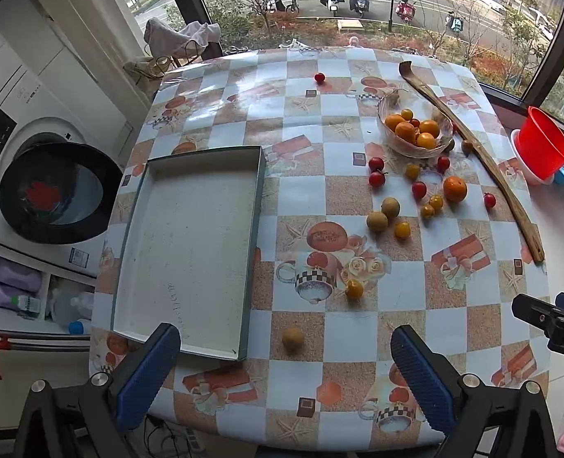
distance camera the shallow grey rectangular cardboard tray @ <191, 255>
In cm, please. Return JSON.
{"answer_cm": 34.7}

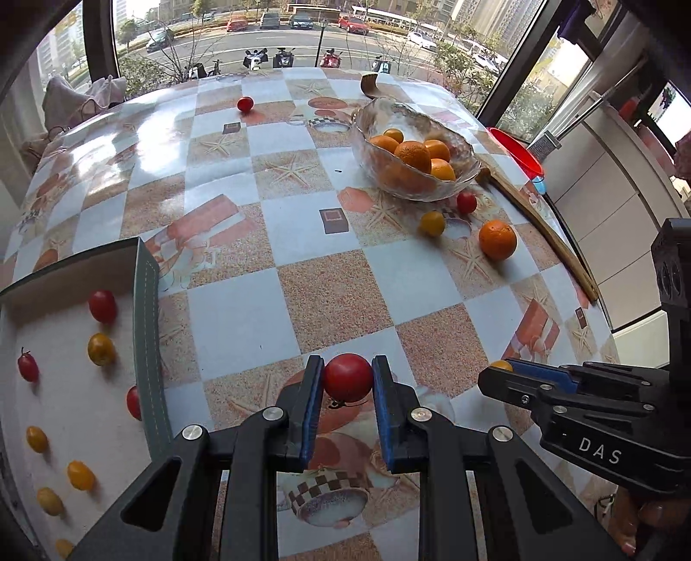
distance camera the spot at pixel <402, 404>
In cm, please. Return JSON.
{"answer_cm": 8.2}

